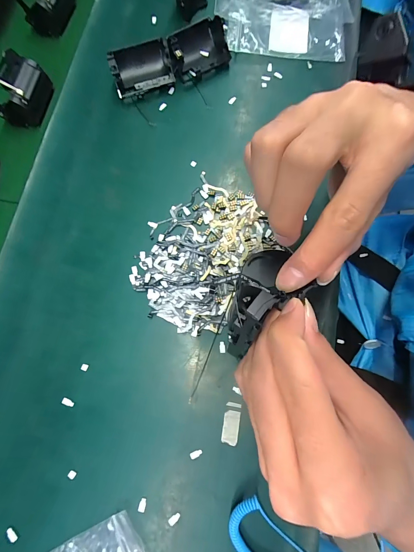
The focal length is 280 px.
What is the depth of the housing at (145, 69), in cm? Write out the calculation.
Opposite edges: (113, 77), (171, 60)
True span ≈ 7.3 cm
Span in the image = √((171 - 113)² + (77 - 60)²) = 60 px
Depth = focal length · true span / span in the image = 280 · 7.3 / 60 = 34.1 cm
